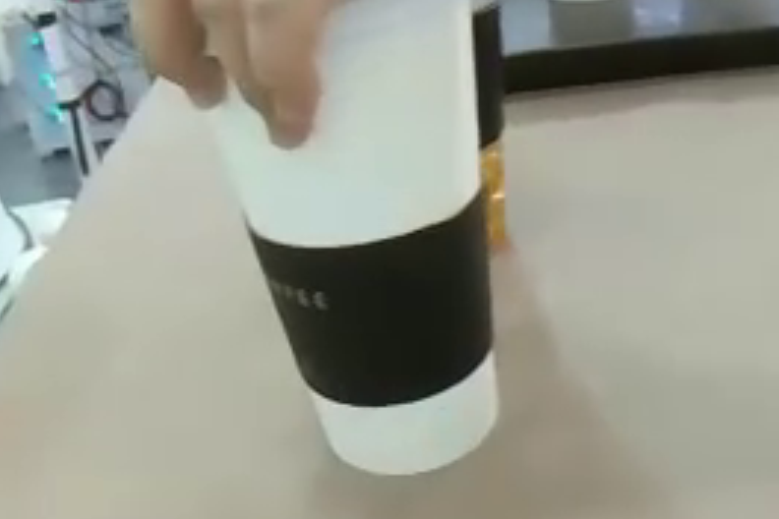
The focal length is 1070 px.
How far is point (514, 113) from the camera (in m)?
0.61
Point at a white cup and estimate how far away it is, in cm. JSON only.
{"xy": [367, 225], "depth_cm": 29.3}
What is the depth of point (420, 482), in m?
0.35
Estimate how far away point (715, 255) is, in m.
0.45
